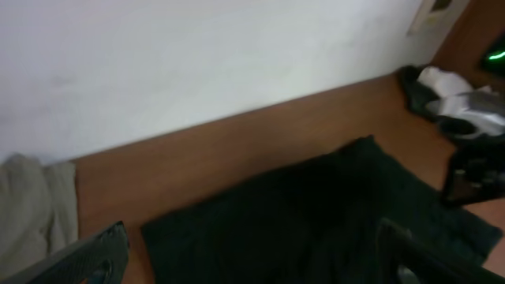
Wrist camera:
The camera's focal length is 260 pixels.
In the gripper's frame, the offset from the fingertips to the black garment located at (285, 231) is 0.054 metres right, 0.251 metres down and 0.250 metres forward.
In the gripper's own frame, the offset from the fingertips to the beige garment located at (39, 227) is 0.318 metres left, 0.208 metres down and 0.211 metres forward.
